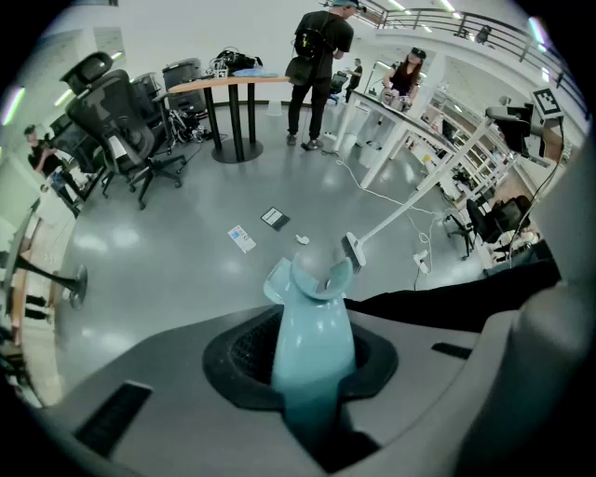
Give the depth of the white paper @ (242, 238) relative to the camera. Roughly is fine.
0.94 m
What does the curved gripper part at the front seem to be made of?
It seems to be made of smooth plastic.
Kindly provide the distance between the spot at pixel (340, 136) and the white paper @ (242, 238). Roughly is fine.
1.70 m
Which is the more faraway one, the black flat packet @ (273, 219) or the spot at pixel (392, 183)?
The spot at pixel (392, 183)
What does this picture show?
It is a wide fisheye view of a bright workspace with people, tables, office chairs and a few flat items on a grey floor, with a gripper in the foreground.
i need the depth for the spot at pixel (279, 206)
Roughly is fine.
1.10 m
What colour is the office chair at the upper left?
The office chair is black.
